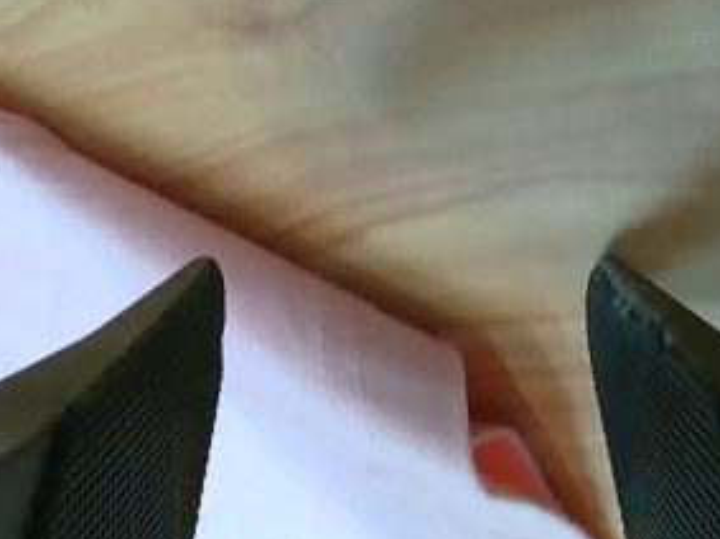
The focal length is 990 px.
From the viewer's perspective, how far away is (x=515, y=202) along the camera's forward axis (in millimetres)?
147

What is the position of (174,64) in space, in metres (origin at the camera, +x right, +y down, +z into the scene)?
(-0.031, -0.035, 0.167)

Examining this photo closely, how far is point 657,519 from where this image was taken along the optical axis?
11.3 centimetres

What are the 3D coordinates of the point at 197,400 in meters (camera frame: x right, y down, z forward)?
(-0.021, 0.017, 0.133)

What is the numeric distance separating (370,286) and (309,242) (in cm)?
1.4

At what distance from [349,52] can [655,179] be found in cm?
4.7

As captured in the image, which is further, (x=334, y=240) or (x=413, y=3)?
(x=334, y=240)

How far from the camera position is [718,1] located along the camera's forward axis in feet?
0.35

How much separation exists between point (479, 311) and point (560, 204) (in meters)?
0.03

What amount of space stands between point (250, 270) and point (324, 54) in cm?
5.7

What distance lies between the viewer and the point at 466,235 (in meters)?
0.16

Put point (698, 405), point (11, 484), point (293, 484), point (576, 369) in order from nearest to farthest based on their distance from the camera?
point (11, 484) → point (698, 405) → point (576, 369) → point (293, 484)

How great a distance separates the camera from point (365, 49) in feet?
0.46

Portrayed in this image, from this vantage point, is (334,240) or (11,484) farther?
(334,240)

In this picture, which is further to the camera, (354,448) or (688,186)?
(354,448)

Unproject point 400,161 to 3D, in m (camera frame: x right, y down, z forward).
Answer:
(0.006, -0.017, 0.154)

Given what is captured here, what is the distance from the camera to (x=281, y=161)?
170 millimetres

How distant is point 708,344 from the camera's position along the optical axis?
106 mm

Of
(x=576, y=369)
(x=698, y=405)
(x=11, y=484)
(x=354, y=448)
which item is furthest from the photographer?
(x=354, y=448)

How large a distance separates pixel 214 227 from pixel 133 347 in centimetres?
8.8

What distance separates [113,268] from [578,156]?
0.11 m

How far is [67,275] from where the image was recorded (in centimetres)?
23.1

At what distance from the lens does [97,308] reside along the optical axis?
0.768 feet
